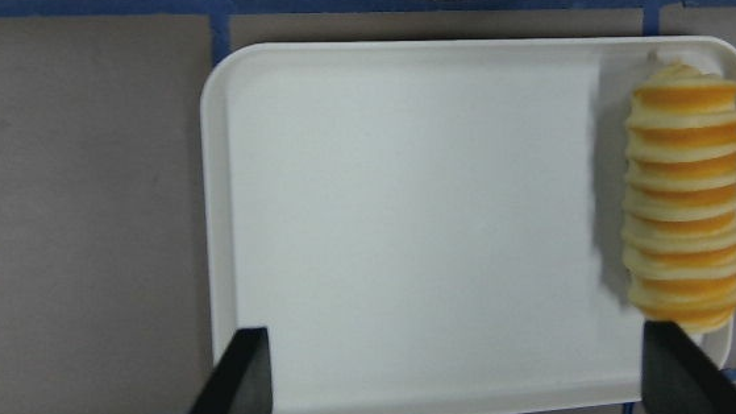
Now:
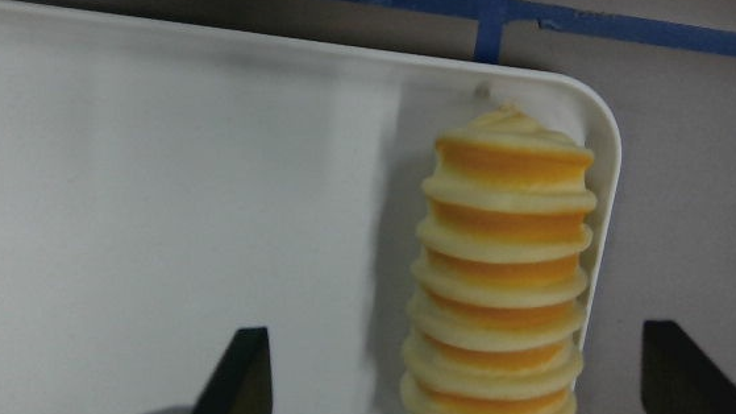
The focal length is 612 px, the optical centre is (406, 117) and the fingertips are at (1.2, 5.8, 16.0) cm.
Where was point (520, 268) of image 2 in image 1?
[706, 163]
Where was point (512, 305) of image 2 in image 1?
[704, 188]
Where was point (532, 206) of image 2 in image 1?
[709, 121]
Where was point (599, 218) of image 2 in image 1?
out of view
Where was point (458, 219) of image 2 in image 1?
[661, 138]
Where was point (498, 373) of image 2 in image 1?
[699, 235]
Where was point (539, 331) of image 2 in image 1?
[721, 204]
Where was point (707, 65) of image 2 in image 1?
out of view
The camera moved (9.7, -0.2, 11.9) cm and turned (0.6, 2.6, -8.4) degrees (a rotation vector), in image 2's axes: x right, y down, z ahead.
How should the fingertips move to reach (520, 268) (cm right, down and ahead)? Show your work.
Same point in image 1: (706, 163)
Lens distortion: small
With the camera's turn undone = (706, 163) rotated by (-0.6, -2.6, 8.4) degrees = (663, 209)
Disparity in x = 663 - 520 = 143 px
Pixels from centre = 663 - 406 = 257 px
Depth = (focal length × move right - pixels from centre × move ahead) / disparity = (612 × 9.7 - 257 × 11.9) / 143 = (5936.4 - 3058.3) / 143 = 2878.1 / 143 = 20.1 cm
Right of the camera = (x - centre x) × depth / focal length = (520 - 406) × 20.1 / 612 = 3.7 cm
Down from the camera = (y - centre y) × depth / focal length = (268 - 117) × 20.1 / 612 = 5.0 cm
Offset = (right, down, depth) - fingertips = (3.7, 5.0, 20.1) - (1.2, 5.8, 16.0) = (2.5, -0.8, 4.1) cm
Is that point where the fingertips would close? no
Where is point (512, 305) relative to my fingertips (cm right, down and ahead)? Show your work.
Same point in image 1: (704, 188)
Lens distortion: small
With the camera's turn undone = (704, 188) rotated by (-0.6, -2.6, 8.4) degrees = (657, 233)
Disparity in x = 657 - 512 = 145 px
Pixels from centre = 657 - 406 = 251 px
Depth = (focal length × move right - pixels from centre × move ahead) / disparity = (612 × 9.7 - 251 × 11.9) / 145 = (5936.4 - 2986.9) / 145 = 2949.5 / 145 = 20.3 cm
Right of the camera = (x - centre x) × depth / focal length = (512 - 406) × 20.3 / 612 = 3.5 cm
Down from the camera = (y - centre y) × depth / focal length = (305 - 117) × 20.3 / 612 = 6.2 cm
Offset = (right, down, depth) - fingertips = (3.5, 6.2, 20.3) - (1.2, 5.8, 16.0) = (2.3, 0.4, 4.3) cm
Is that point where the fingertips would close? no
